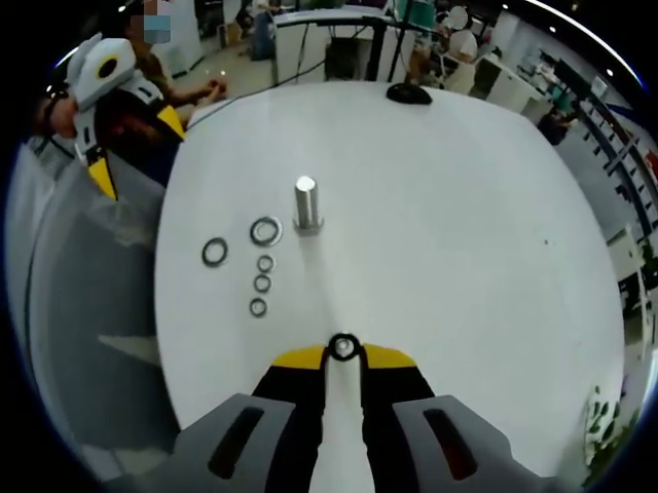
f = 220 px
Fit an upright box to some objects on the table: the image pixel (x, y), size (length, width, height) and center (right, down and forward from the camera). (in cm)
- silver metal bolt: [307, 222], [2.3, 2.1, 6.8], [-2.1, -3.2, 20.2] cm

